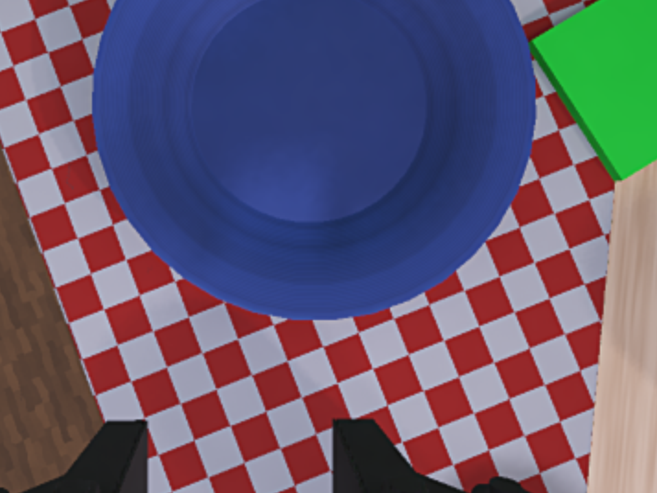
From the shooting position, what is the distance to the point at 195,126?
0.23m

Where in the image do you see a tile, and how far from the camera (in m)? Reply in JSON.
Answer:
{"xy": [643, 70], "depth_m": 0.255}

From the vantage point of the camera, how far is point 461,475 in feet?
0.83

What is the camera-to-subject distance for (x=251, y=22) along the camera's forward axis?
0.23 meters

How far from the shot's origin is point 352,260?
0.759 feet

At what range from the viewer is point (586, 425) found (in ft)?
0.86

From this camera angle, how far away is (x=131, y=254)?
0.749 feet

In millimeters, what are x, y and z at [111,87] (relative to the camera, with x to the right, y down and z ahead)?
(-87, -63, 207)

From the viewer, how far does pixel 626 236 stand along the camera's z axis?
262mm

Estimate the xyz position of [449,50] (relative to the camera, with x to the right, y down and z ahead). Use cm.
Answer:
(4.9, -8.2, 23.7)

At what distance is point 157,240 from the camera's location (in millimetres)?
211

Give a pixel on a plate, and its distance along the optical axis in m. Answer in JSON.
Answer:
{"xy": [313, 102], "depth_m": 0.234}
